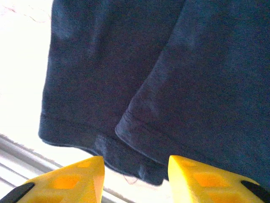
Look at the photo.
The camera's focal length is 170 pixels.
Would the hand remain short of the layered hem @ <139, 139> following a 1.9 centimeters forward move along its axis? Yes
